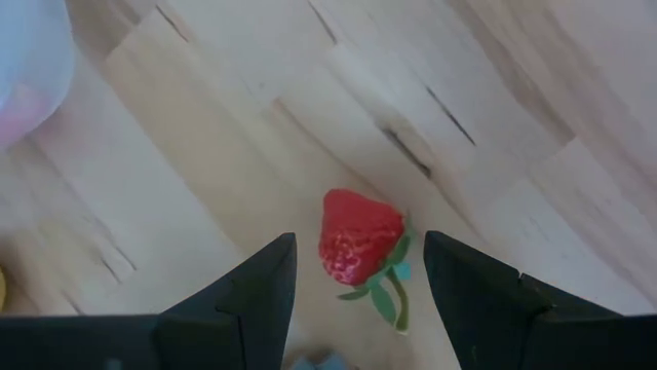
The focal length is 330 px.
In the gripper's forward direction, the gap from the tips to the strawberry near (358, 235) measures 0.2 inches.
